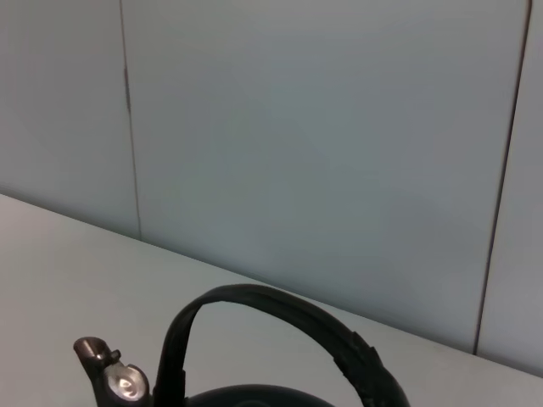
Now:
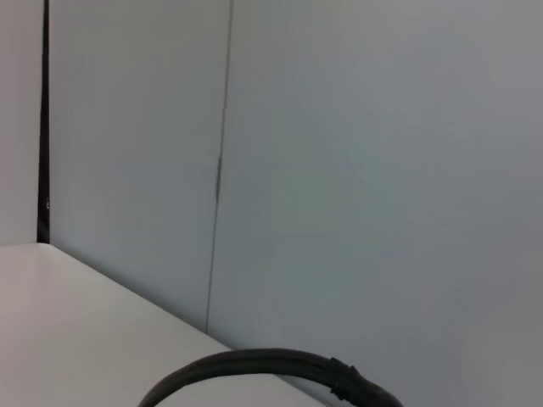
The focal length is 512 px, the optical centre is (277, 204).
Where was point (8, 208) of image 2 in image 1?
out of view
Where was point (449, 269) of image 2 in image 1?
[344, 139]
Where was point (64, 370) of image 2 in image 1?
[3, 288]
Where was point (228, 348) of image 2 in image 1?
[167, 250]
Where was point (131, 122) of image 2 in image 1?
[29, 45]
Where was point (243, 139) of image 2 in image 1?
[144, 45]
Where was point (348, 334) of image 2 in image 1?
[267, 216]
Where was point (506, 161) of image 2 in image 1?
[380, 29]
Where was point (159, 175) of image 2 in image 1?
[68, 96]
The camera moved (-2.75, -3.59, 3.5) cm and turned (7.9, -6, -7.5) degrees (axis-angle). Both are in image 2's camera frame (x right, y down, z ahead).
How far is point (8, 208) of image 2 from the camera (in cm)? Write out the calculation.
Same point in image 1: out of view, so can't triangulate
Estimated depth ≈ 79.3 cm
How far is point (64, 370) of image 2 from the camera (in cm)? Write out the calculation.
Same point in image 1: (3, 288)
Lens distortion: small
With the camera's turn undone = (3, 288) rotated by (-7.9, 6, 7.5) degrees = (49, 324)
Parallax in y = 324 − 370 = -46 px
Pixels from centre = 324 − 204 = 120 px
Depth = (focal length × move down − pixels from centre × move ahead) / parallax = (512 × (-3.59) − 120 × 3.5) / (-46) = (-1838.08 − 420) / (-46) = -2258.08 / (-46) = 49.1 cm
